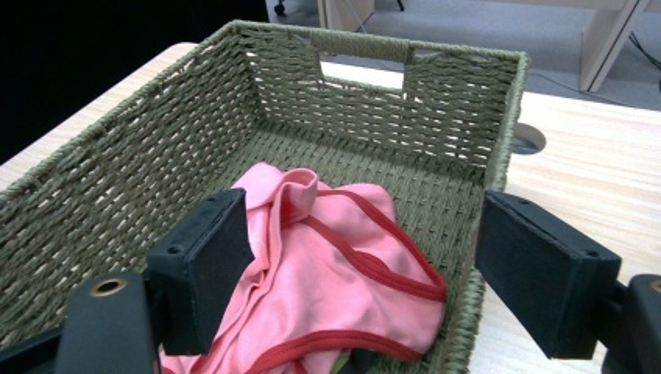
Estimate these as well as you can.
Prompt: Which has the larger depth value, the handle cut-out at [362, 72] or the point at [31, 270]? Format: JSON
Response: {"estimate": "handle cut-out at [362, 72]"}

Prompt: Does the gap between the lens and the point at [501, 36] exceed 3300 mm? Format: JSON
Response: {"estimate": false}

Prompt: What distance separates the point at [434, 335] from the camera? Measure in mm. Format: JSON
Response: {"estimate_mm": 210}

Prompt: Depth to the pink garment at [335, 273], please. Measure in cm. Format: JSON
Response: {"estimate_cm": 21.1}

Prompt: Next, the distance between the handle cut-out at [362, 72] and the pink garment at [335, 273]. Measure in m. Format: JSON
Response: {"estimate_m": 0.315}

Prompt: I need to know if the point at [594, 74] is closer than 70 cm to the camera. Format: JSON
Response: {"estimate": false}

